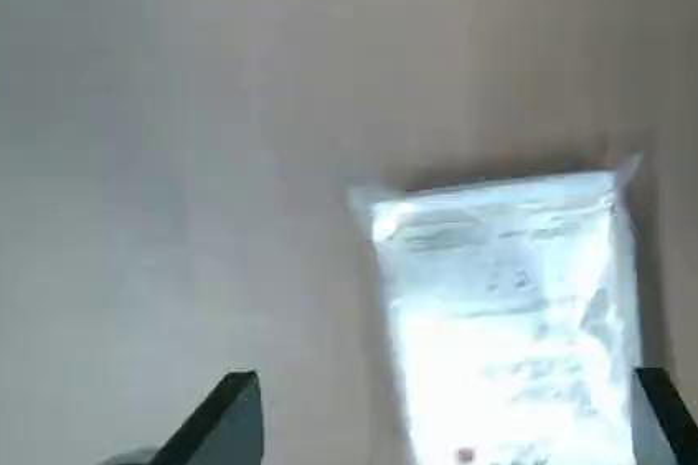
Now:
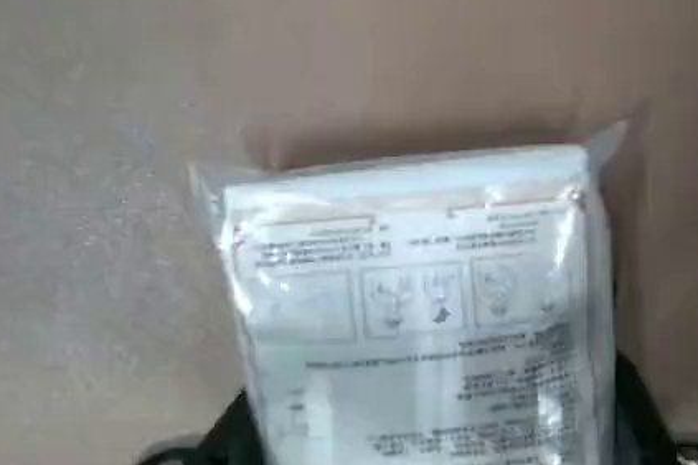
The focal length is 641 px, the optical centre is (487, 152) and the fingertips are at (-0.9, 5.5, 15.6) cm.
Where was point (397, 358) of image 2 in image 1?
[493, 310]
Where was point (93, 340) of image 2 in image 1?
[285, 324]
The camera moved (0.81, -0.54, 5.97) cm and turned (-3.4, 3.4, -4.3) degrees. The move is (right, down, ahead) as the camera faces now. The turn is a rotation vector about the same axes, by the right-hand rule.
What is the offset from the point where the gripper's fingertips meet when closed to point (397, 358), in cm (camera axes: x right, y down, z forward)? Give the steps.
In image 1: (493, 310)
Lens distortion: small
With the camera's turn undone = (493, 310) rotated by (3.4, -3.4, 4.3) degrees = (445, 269)
Shift in y = 269 - 358 = -89 px
Pixels from centre = 269 - 152 = 117 px
Depth = (focal length · move down - pixels from centre · move ahead) / shift = (641 · (-0.54) - 117 · 5.97) / (-89) = (-346.14 - 698.49) / (-89) = -1044.63 / (-89) = 11.7 cm
Right of the camera = (x - centre x) · depth / focal length = (397 - 487) · 11.7 / 641 = -1.6 cm
Down from the camera = (y - centre y) · depth / focal length = (358 - 152) · 11.7 / 641 = 3.8 cm
Offset = (right, down, depth) - fingertips = (-1.6, 3.8, 11.7) - (-0.9, 5.5, 15.6) = (-0.7, -1.7, -3.9) cm
Between the fingers? no
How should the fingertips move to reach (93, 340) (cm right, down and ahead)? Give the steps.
In image 1: (285, 324)
Lens distortion: small
With the camera's turn undone = (285, 324) rotated by (3.4, -3.4, 4.3) degrees = (234, 270)
Shift in x = 234 - 93 = 141 px
Pixels from centre = 234 - 487 = -253 px
Depth = (focal length · move right - pixels from centre · move ahead) / shift = (641 · 0.81 - (-253) · 5.97) / 141 = (519.21 - (-1510.41)) / 141 = 2029.62 / 141 = 14.4 cm
Right of the camera ≈ -9.0 cm
Down from the camera ≈ 4.3 cm
Offset = (right, down, depth) - fingertips = (-9.0, 4.3, 14.4) - (-0.9, 5.5, 15.6) = (-8.1, -1.2, -1.2) cm
Between the fingers? no
